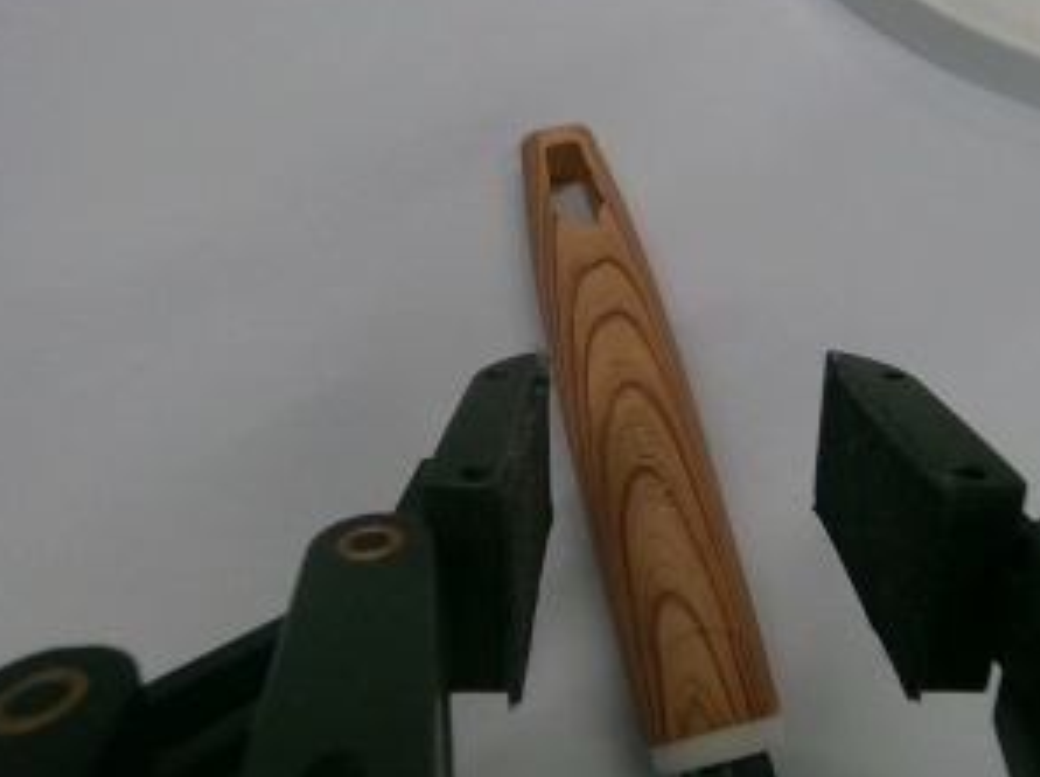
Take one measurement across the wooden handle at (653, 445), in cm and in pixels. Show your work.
Actual span ≈ 2.1 cm
Edges: (577, 466), (702, 432)
Span in the image = √((702 - 577)² + (466 - 432)²) = 130 px
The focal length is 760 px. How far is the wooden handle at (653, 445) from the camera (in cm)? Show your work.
Depth = focal length · actual span / span in the image = 760 · 2.1 / 130 = 12.3 cm
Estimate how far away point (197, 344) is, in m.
0.147
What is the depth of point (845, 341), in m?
0.150
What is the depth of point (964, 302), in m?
0.154
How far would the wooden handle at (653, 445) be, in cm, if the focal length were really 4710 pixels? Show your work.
Depth = focal length · actual span / span in the image = 4710 · 2.1 / 130 = 76.1 cm
